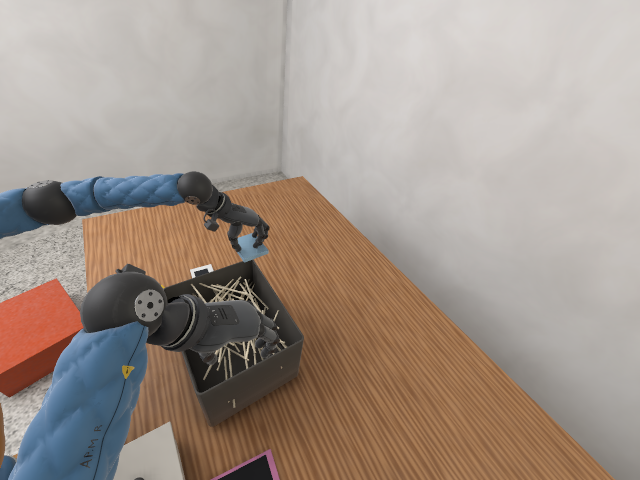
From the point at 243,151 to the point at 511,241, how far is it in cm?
248.8

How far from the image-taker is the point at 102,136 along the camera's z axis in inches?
88.92

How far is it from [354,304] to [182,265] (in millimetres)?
714

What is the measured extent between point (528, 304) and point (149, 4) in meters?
2.911

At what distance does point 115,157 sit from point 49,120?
443mm

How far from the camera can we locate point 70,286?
1894mm

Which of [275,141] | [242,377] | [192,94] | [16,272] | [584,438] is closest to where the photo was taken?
[242,377]

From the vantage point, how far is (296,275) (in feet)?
4.000

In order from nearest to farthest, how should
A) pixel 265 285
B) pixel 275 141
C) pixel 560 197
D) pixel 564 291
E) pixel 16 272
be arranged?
pixel 265 285, pixel 560 197, pixel 564 291, pixel 16 272, pixel 275 141

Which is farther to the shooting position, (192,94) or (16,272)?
(192,94)

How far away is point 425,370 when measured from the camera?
974 millimetres

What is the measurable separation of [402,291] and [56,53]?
100.70 inches

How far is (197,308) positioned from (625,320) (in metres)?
1.527

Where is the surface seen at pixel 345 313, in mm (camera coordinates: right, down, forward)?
(97, 280, 1106)

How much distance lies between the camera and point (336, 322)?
107.2 cm

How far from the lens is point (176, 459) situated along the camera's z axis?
2.110 ft

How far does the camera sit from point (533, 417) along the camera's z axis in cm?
90.1

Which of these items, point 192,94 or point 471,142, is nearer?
point 471,142

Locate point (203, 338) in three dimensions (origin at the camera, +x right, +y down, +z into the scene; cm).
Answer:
(-14.0, 11.8, 34.8)

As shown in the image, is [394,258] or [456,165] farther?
[394,258]

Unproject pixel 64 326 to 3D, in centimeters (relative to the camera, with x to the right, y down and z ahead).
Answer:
(-132.5, 44.9, 150.8)

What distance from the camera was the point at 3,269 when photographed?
75.93 inches

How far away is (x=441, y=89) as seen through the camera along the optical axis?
1466 millimetres
